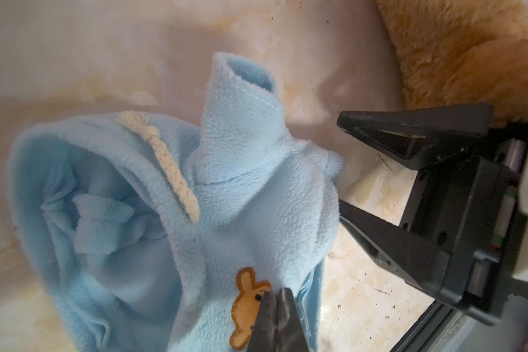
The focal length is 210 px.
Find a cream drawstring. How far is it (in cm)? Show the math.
Position in the image: (134, 120)
Edge pixels: (127, 111), (199, 209)
Apparent span = √((199 − 127)² + (209 − 111)²) = 122 px
Physical span ≈ 5.7 cm
Depth = focal length × physical span ÷ apparent span = 210 × 5.7 ÷ 122 = 9.8 cm
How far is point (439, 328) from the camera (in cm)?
32.9
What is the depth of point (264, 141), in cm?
10.5
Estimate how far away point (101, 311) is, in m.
0.113
